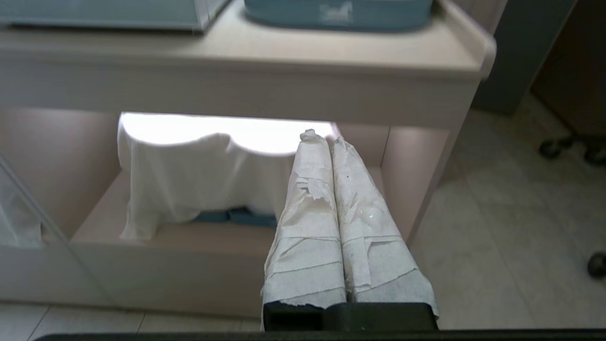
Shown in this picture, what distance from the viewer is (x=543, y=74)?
6.755ft

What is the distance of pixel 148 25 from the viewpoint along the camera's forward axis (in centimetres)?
47.5

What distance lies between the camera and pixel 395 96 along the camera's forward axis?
47.0 centimetres

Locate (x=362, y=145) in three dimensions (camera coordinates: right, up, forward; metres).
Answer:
(0.181, 0.078, 0.981)

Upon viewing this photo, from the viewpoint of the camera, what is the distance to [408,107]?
0.482 metres

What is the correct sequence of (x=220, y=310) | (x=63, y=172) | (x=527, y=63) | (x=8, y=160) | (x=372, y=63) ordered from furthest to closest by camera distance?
(x=527, y=63) > (x=220, y=310) > (x=63, y=172) > (x=8, y=160) > (x=372, y=63)

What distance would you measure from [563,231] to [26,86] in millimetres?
1792

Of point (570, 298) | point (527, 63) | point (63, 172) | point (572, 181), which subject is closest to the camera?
point (63, 172)

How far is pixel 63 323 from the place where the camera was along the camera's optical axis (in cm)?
102.0

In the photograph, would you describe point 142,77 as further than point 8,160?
No

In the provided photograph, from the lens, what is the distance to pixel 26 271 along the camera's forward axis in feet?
2.958

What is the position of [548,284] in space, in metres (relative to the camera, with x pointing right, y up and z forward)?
(0.913, -0.425, 1.174)

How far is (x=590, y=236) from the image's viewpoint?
1.328 meters

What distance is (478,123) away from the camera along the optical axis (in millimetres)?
1819

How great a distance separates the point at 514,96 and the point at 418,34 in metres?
1.771

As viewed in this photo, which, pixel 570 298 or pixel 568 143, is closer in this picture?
pixel 570 298

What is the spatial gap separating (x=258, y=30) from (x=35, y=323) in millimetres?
1180

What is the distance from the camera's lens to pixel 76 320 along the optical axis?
3.370ft

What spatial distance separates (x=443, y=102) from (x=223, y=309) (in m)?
0.868

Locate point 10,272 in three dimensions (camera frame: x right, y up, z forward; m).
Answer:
(-0.839, -0.294, 0.906)

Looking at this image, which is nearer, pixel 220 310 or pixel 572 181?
pixel 220 310

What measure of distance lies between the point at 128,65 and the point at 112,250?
0.550m

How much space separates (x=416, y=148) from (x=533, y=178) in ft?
4.110
